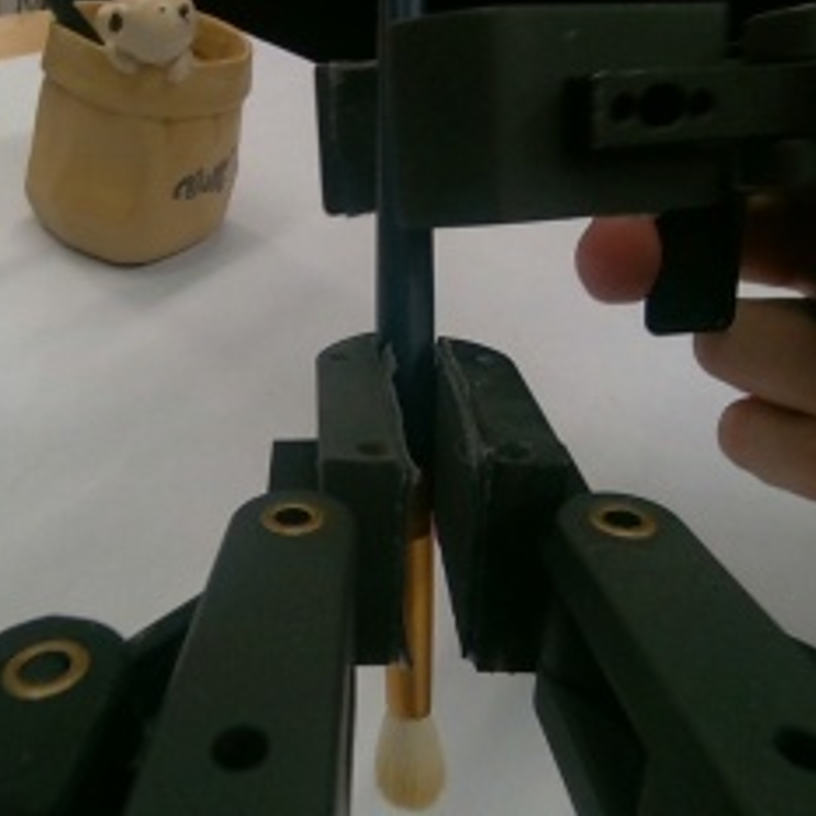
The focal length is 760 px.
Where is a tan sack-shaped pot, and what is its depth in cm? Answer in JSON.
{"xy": [134, 162], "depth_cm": 26.9}
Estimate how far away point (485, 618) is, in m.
0.083
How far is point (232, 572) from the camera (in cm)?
6.6
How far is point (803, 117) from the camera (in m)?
0.094
